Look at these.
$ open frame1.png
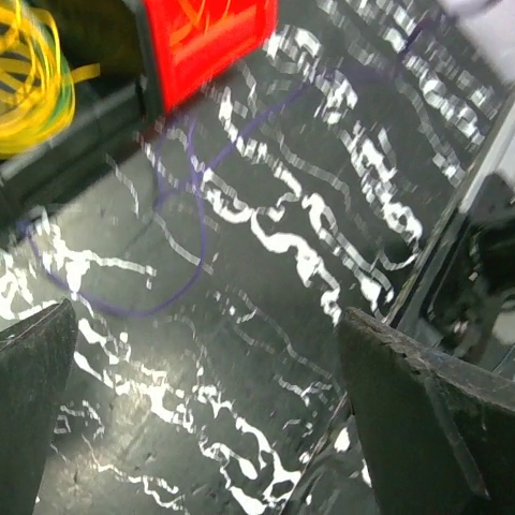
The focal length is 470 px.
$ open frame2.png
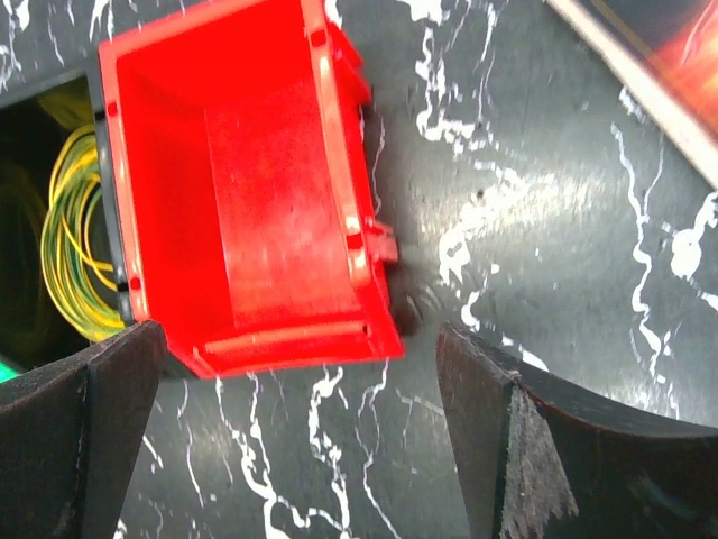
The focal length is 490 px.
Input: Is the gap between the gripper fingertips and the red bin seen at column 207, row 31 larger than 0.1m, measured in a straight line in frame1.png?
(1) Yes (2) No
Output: (1) Yes
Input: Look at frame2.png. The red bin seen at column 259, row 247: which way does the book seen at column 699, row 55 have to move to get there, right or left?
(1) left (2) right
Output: (1) left
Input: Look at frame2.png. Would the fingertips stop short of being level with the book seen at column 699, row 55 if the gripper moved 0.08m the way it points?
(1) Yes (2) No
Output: (1) Yes
